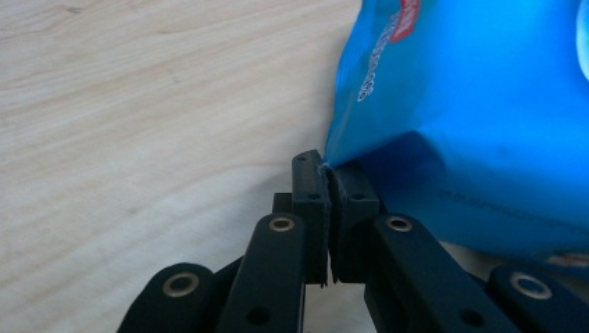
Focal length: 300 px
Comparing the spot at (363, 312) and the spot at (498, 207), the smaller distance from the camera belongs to the spot at (498, 207).
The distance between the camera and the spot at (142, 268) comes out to 11.1 cm.
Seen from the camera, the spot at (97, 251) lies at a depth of 11.4 cm.
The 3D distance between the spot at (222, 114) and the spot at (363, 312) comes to 10.3 cm.
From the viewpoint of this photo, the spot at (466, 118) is 7.0 cm away.
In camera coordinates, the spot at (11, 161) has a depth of 13.2 cm.
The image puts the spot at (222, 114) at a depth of 14.3 cm.
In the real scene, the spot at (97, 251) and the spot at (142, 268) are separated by 1.9 cm, point to point.
